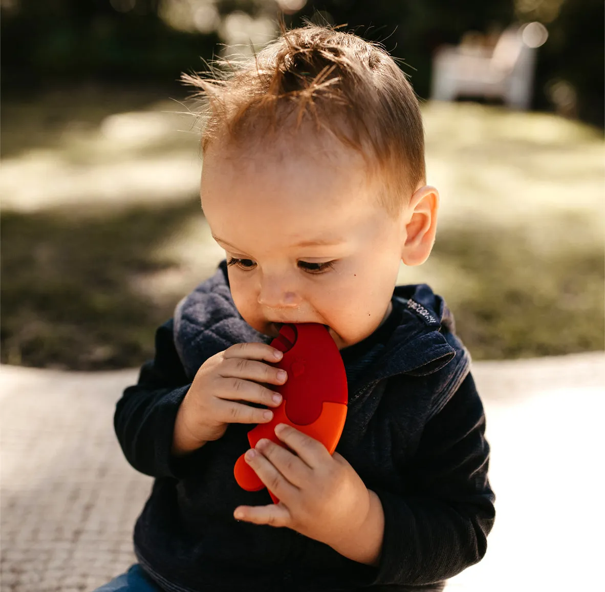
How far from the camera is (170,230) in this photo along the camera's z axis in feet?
10.4

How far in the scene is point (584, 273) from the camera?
2.76 metres

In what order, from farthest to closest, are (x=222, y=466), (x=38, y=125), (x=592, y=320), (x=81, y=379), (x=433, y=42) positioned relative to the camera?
1. (x=433, y=42)
2. (x=38, y=125)
3. (x=592, y=320)
4. (x=81, y=379)
5. (x=222, y=466)

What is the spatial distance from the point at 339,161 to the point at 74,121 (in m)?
5.24

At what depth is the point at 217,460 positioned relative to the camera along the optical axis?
3.46 ft

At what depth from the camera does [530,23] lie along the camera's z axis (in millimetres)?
7422

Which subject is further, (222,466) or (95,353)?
(95,353)

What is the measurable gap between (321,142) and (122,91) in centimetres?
651

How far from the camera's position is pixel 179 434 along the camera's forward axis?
1.03 metres

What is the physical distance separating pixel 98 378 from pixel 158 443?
2.98ft

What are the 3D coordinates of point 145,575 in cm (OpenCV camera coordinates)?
(-25, 44, 111)

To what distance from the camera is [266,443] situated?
0.88 m

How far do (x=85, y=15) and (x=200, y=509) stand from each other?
310 inches

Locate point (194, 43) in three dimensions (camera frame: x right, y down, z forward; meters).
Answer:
(-1.17, -2.74, 7.61)

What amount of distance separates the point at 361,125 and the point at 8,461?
3.79 ft

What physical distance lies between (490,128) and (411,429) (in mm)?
4955

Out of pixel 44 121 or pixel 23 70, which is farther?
pixel 23 70

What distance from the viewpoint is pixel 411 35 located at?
25.5 feet

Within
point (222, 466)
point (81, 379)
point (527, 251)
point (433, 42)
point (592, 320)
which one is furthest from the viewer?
point (433, 42)

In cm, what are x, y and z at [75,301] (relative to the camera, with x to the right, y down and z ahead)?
(-80, 2, 246)

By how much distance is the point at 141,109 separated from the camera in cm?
607

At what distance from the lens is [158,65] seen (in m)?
7.25

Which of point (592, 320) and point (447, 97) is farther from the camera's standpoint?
point (447, 97)
